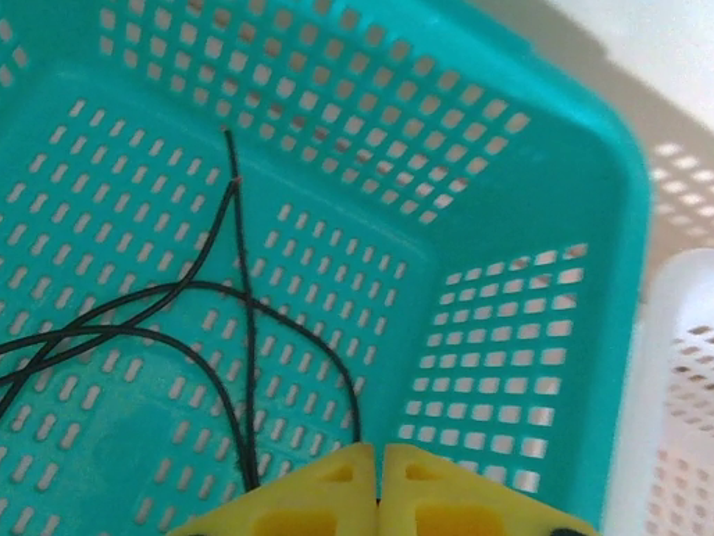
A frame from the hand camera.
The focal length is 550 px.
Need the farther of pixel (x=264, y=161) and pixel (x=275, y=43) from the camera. pixel (x=264, y=161)
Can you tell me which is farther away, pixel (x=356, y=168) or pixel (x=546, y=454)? pixel (x=356, y=168)
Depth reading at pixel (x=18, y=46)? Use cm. 21.1 cm
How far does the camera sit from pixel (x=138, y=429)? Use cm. 21.0 cm
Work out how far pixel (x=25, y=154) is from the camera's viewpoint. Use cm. 22.1 cm
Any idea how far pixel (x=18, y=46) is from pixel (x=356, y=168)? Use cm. 14.0 cm
